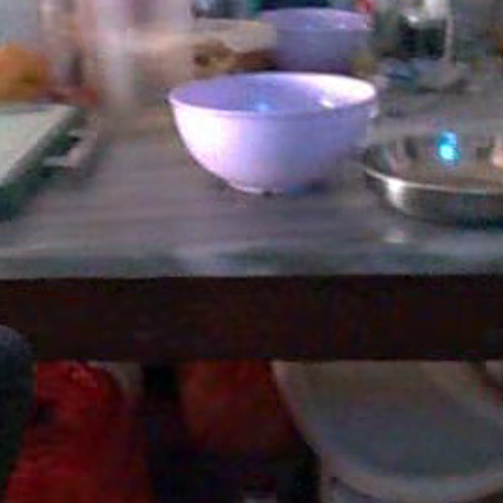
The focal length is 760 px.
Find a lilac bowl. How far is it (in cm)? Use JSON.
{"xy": [272, 129], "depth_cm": 45.3}
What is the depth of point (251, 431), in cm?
100.3
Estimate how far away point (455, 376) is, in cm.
100.8
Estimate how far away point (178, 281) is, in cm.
43.1
